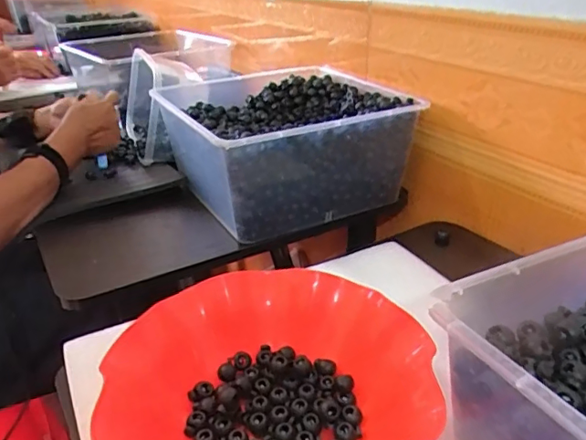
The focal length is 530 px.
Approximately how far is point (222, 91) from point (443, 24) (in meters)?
0.335

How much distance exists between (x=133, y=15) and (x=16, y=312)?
0.937 meters

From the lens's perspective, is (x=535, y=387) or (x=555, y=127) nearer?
(x=535, y=387)

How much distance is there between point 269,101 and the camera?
809 millimetres

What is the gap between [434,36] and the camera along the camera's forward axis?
660 mm

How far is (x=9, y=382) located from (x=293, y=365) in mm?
607

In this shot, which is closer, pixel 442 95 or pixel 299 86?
pixel 442 95

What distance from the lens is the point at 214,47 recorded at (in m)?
1.131

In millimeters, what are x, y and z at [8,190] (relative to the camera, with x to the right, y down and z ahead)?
(-358, -37, 667)

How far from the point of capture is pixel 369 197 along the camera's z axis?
719 millimetres

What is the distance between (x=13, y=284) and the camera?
819 millimetres

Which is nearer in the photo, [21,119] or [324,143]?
[324,143]

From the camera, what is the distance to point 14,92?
1.261 meters

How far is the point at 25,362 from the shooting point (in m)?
0.815

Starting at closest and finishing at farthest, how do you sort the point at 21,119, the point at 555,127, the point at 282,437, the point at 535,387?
the point at 535,387, the point at 282,437, the point at 555,127, the point at 21,119

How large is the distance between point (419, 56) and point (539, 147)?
210 millimetres

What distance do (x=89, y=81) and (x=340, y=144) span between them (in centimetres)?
94.9

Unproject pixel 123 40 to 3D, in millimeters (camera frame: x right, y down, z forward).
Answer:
(-367, -388, 1147)

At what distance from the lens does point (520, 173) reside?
2.037 ft

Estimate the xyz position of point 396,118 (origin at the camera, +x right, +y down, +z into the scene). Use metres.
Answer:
(0.130, -0.127, 0.663)

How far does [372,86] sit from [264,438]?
0.550m

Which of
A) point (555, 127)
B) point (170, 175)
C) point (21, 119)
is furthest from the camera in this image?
point (21, 119)

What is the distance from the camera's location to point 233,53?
1.051 m
